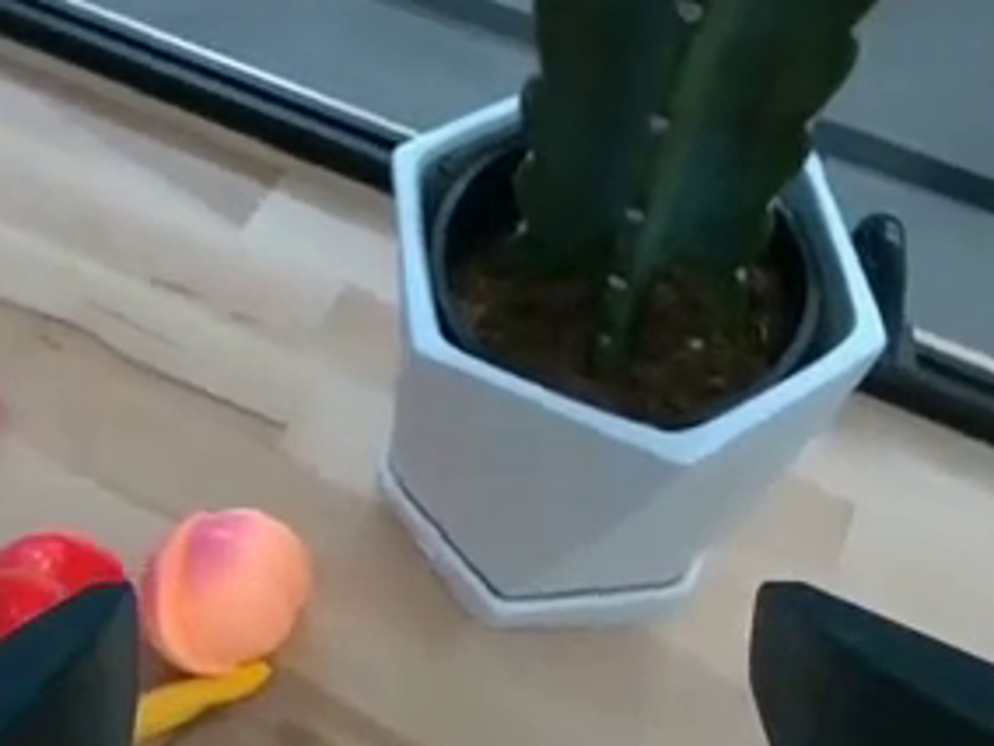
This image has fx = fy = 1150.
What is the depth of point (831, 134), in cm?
181.8
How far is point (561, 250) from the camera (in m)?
0.307
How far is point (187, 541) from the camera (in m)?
0.380
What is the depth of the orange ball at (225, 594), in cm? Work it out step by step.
Real size ≈ 5.2 cm
Edge pixels: (225, 513), (225, 670)
Apparent size = 670 − 513 = 157 px
Distance = focal length × real size / apparent size = 1150 × 5.2 / 157 = 38.1 cm
